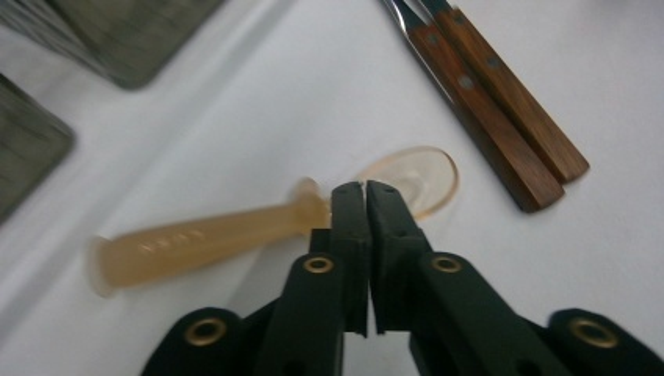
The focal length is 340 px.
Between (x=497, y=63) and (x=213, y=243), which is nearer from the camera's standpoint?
(x=213, y=243)

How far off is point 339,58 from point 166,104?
83 mm

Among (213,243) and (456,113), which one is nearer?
(213,243)

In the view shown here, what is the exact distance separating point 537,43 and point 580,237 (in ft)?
0.338

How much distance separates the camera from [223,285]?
0.127 m

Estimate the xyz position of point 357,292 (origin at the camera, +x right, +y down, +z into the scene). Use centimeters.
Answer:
(0.6, 2.3, 7.5)

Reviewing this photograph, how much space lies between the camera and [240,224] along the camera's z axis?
129 mm

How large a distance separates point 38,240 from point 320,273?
12.6cm

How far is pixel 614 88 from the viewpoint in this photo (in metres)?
0.168

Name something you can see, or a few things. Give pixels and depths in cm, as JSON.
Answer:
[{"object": "knife", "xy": [476, 94], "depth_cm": 14.8}]

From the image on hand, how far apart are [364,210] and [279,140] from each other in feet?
0.242

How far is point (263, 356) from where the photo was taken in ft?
0.156

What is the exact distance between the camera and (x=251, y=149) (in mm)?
146

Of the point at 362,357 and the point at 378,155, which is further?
the point at 378,155

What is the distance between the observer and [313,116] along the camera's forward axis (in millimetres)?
153

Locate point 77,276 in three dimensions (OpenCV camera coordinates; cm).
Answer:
(-9.4, 3.3, 12.5)

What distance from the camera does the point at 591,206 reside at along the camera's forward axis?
14.6 centimetres

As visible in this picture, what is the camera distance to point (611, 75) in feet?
0.561
